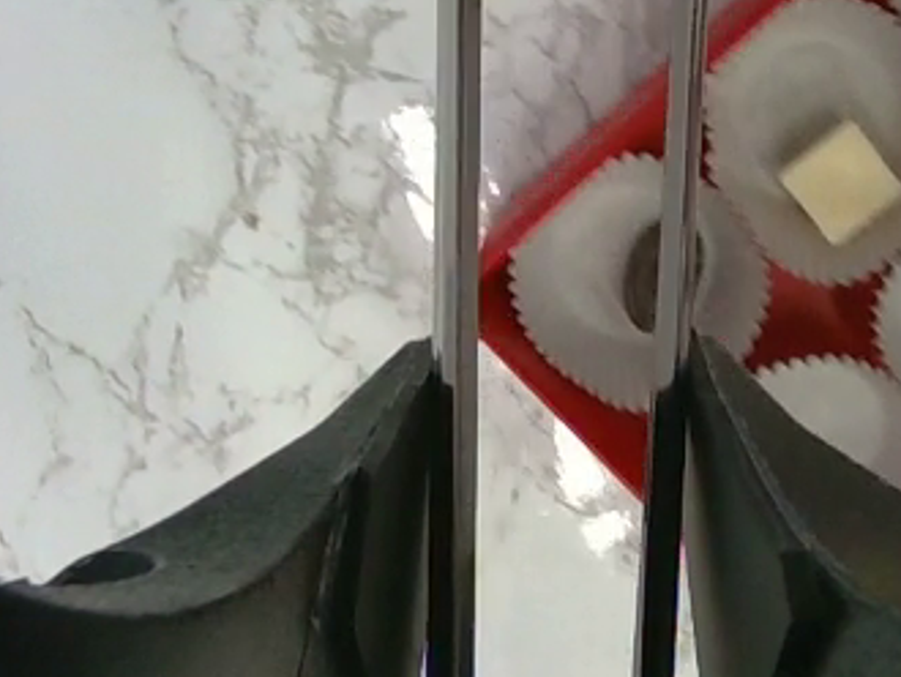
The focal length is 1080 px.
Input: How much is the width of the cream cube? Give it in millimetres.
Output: 26
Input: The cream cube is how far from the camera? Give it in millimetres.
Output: 313
